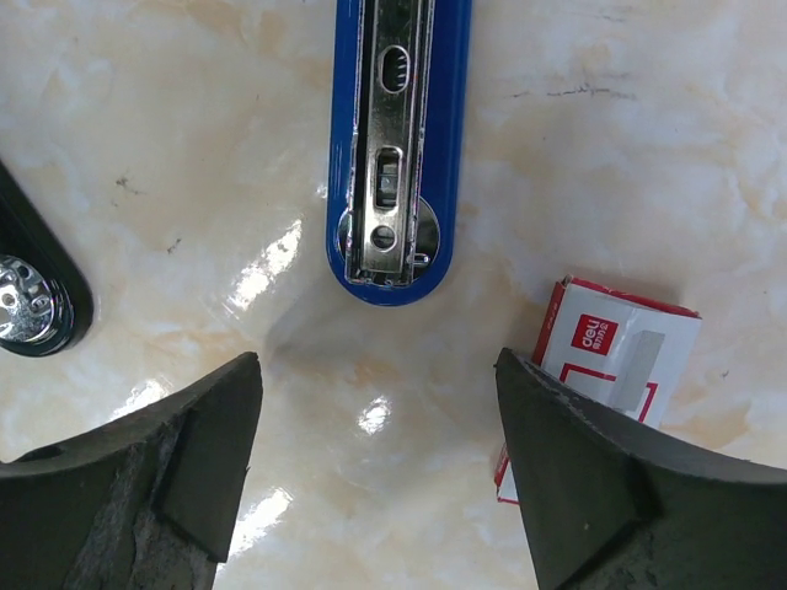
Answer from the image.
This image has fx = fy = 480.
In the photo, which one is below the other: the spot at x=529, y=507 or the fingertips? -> The spot at x=529, y=507 appears below the fingertips in the photo.
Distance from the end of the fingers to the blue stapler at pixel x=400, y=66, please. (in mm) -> That's about 84 millimetres.
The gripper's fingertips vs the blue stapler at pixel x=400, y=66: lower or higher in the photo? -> In the photo, the gripper's fingertips appear lower than the blue stapler at pixel x=400, y=66.
